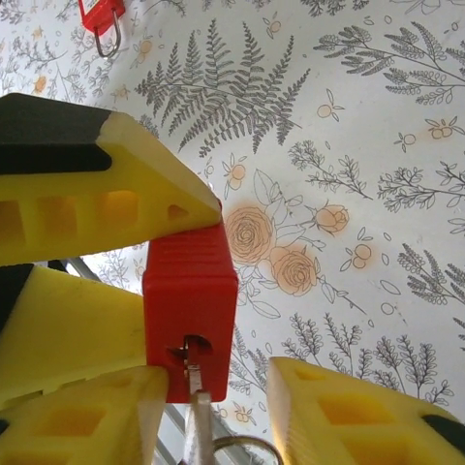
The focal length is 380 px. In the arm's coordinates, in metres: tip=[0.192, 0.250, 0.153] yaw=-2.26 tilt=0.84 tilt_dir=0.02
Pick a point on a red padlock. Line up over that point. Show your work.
Red padlock: at (190, 291)
Where the gripper would land: (212, 376)
Error right in the picture ≈ 0.008 m, after correcting for the viewing angle (in raw pixels, the point is left of the landing spot)
Error up in the picture ≈ 0.021 m
Picture right, in the arm's axes = (cos(yaw), sin(yaw)) = (cos(-2.26), sin(-2.26)) = (-0.636, -0.772)
Picture up, in the arm's axes = (-sin(yaw), cos(yaw)) = (0.772, -0.636)
Move = error right × picture right + error up × picture up = 0.008 × (-0.636, -0.772) + 0.021 × (0.772, -0.636) = (0.011, -0.020) m
Goal = tip + move = (0.192, 0.250) + (0.011, -0.020) = (0.203, 0.230) m
Length of the move = √(0.011² + (-0.020)²) = 0.023 m
Lined up before moving (within 0.02 m)? 0.023 ≥ 0.02, so no
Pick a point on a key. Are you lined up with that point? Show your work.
Key: at (197, 383)
Where the gripper would land: (212, 376)
Error right in the picture ≈ 0.002 m
Error up in the picture ≈ 0.001 m
Picture right, in the arm's axes = (cos(yaw), sin(yaw)) = (cos(-2.26), sin(-2.26)) = (-0.636, -0.772)
Picture up, in the arm's axes = (-sin(yaw), cos(yaw)) = (0.772, -0.636)
Move = error right × picture right + error up × picture up = 0.002 × (-0.636, -0.772) + 0.001 × (0.772, -0.636) = (-0.001, -0.002) m
Goal = tip + move = (0.192, 0.250) + (-0.001, -0.002) = (0.191, 0.248) m
Length of the move = √((-0.001)² + (-0.002)²) = 0.002 m
Lined up (within 0.02 m)? 0.002 < 0.02, so yes
